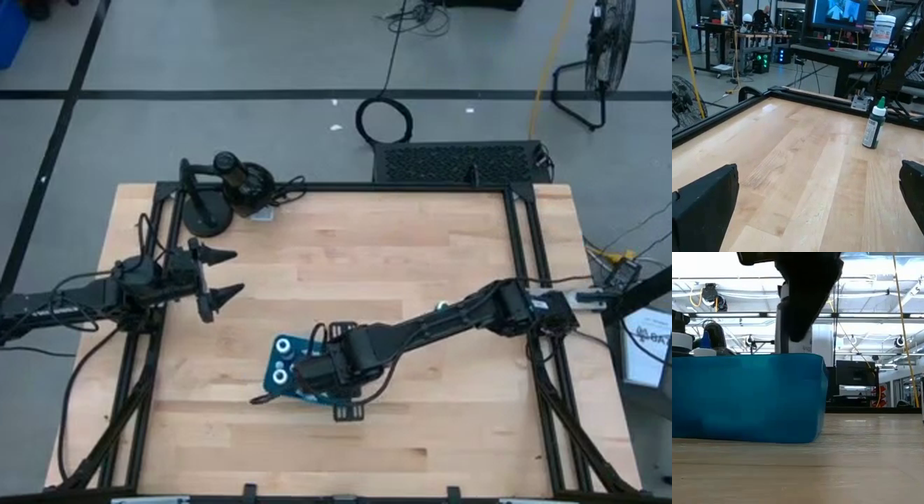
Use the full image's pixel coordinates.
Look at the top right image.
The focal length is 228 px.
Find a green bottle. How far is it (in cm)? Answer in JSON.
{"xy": [873, 126], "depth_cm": 51.8}
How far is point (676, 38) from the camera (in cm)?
464.4
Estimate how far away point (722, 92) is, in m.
3.309
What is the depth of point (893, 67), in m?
0.597
